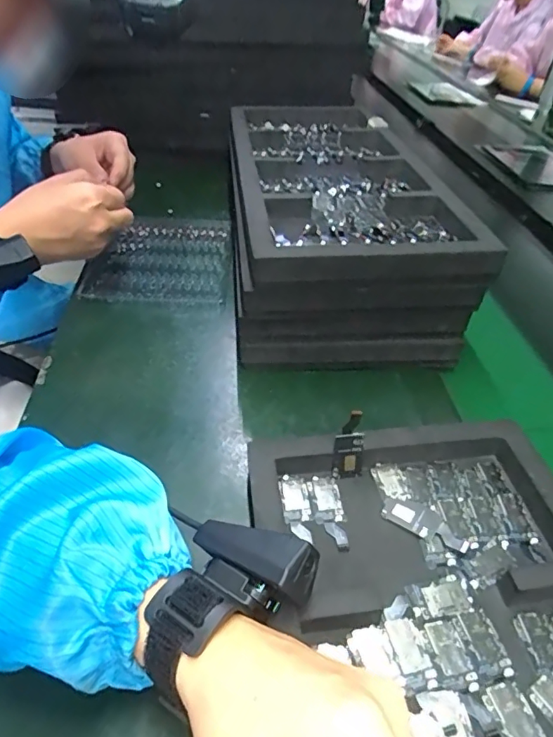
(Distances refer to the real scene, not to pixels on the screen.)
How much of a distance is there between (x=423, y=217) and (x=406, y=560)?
0.35 meters

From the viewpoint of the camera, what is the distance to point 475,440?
38.3 cm

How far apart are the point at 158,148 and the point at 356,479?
2.188 ft

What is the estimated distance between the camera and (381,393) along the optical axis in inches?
18.46

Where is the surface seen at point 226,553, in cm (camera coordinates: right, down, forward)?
(-2.8, 10.4, 27.6)

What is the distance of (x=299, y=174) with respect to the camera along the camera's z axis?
0.59 meters

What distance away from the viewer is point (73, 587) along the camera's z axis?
23.5 cm

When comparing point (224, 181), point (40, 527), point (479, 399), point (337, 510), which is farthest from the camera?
point (224, 181)

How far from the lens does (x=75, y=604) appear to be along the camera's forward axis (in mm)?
234

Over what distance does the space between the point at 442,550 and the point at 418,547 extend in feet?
0.05

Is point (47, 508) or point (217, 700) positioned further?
point (47, 508)

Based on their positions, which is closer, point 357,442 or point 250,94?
point 357,442

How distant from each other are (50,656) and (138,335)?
13.86 inches

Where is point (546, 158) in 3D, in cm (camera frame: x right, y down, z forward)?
(62.7, -48.9, 113.3)

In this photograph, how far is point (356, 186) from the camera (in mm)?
571

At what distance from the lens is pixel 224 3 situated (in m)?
0.81

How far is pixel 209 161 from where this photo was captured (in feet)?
2.56

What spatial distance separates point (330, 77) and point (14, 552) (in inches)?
33.29

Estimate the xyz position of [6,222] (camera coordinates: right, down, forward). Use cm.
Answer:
(-25.2, -13.6, 45.5)

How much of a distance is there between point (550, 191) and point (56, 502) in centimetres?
108.8

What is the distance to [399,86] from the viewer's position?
1700mm

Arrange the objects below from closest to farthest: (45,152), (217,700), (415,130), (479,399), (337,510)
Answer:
(217,700) < (337,510) < (479,399) < (45,152) < (415,130)
